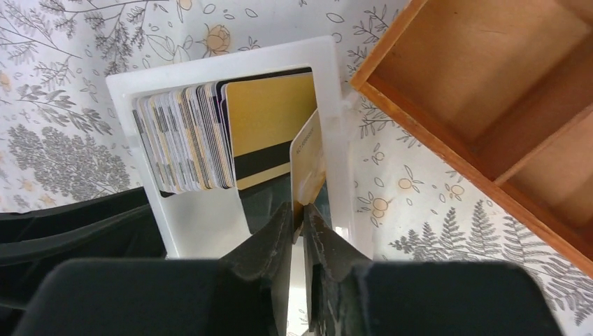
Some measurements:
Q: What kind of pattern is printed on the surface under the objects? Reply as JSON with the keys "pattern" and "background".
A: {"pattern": "plants and leaves", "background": "white"}
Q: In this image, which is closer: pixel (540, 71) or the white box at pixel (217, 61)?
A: The white box at pixel (217, 61).
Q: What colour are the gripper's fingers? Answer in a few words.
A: Black
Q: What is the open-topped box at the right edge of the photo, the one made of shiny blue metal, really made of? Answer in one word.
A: Wood
